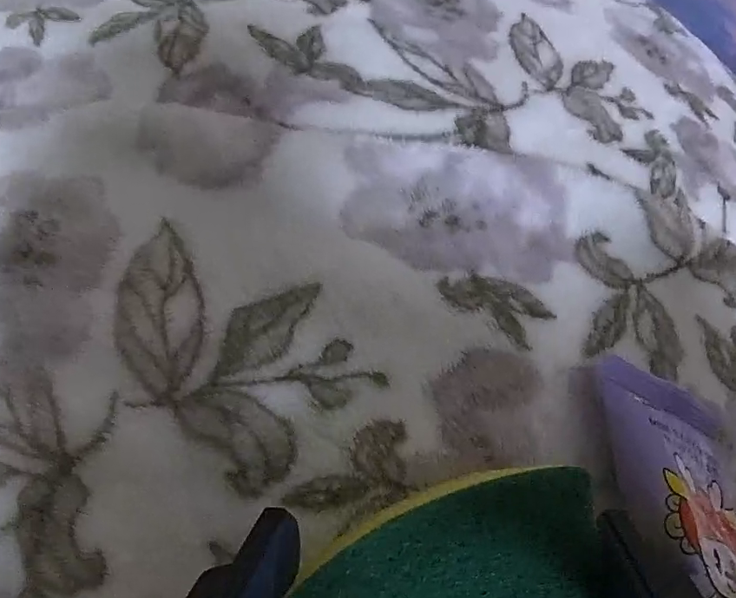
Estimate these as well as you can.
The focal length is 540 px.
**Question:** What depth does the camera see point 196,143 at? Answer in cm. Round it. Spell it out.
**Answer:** Sixteen centimetres.

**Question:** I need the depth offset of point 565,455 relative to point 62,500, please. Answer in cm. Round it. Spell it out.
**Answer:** Three centimetres.

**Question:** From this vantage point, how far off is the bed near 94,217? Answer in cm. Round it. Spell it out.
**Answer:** Fourteen centimetres.

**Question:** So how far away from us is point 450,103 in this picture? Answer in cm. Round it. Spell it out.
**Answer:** Nineteen centimetres.

